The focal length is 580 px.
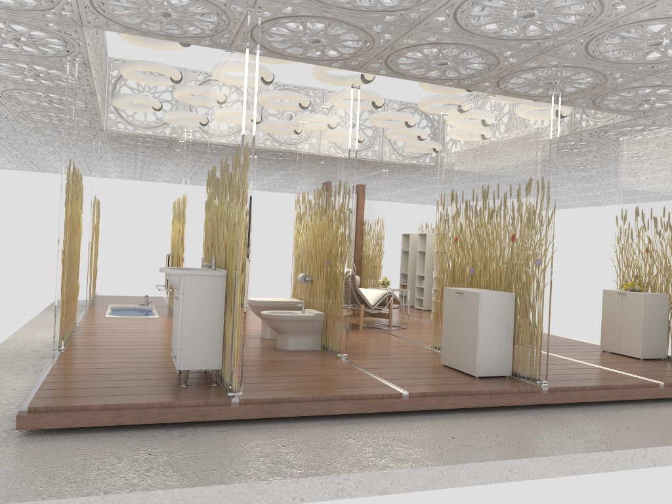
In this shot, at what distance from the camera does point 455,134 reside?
20.0ft

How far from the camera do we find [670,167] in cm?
652

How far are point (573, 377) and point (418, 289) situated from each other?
6.21 meters

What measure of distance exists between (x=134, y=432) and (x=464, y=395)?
7.76 ft

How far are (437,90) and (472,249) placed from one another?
7.61 feet

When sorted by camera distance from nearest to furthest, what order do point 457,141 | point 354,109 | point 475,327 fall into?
point 475,327 → point 354,109 → point 457,141

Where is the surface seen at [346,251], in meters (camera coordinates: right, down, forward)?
(0.10, -0.01, 5.56)

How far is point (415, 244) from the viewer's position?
11.7m

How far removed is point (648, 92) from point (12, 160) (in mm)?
13135

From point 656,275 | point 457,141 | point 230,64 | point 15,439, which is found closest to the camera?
point 15,439

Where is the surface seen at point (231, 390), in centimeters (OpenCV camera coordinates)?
(-69, 91, 383)

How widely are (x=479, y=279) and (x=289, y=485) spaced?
10.5ft

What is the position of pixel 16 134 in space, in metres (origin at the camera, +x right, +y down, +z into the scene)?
(-5.58, -2.05, 10.18)

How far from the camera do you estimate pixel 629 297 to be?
6.51 meters

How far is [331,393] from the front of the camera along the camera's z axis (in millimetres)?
4134

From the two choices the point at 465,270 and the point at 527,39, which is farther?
the point at 465,270

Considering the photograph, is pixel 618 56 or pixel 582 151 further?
pixel 582 151

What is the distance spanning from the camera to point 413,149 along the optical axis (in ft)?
36.1

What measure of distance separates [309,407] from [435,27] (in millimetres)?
3018

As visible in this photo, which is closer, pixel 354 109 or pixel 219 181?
pixel 219 181

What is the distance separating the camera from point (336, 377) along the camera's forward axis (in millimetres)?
4665

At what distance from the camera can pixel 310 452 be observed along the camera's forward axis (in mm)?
3372

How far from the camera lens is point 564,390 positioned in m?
4.75
